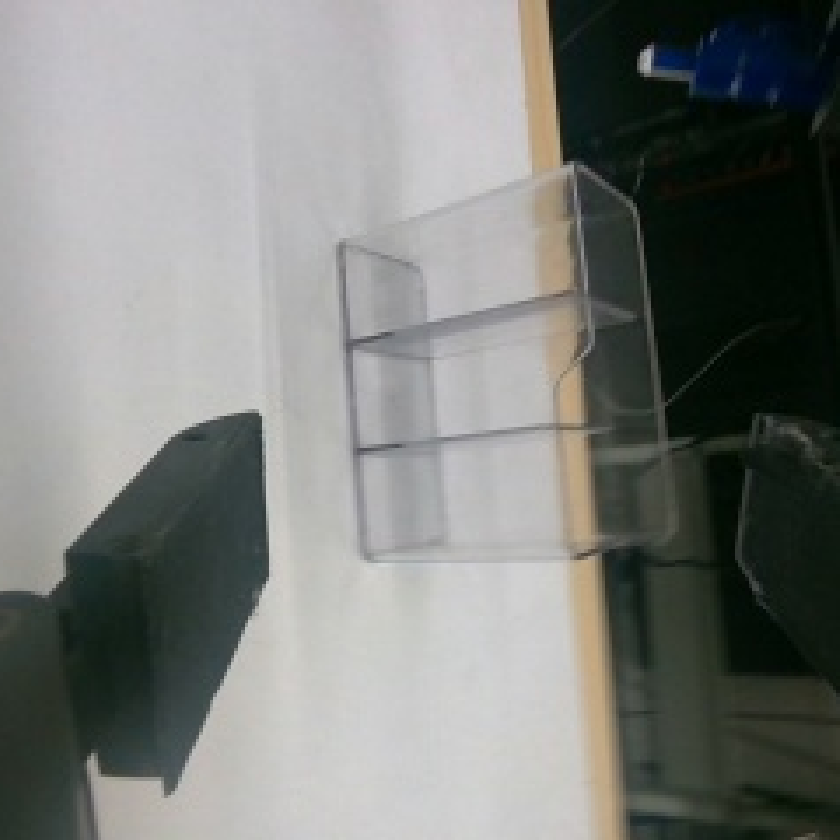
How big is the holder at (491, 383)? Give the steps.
Actual span ≈ 12.5 cm
Opposite edges: (490, 189), (517, 559)
Apparent span = √((517 − 490)² + (559 − 189)²) = 371 px
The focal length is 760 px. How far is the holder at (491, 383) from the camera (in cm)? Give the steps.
Depth = focal length × actual span ÷ apparent span = 760 × 12.5 ÷ 371 = 25.6 cm
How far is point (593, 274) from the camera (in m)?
0.280
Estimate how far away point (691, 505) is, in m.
1.709
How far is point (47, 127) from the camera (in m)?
0.203
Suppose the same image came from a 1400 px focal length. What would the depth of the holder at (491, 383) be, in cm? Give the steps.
Depth = focal length × actual span ÷ apparent span = 1400 × 12.5 ÷ 371 = 47.2 cm
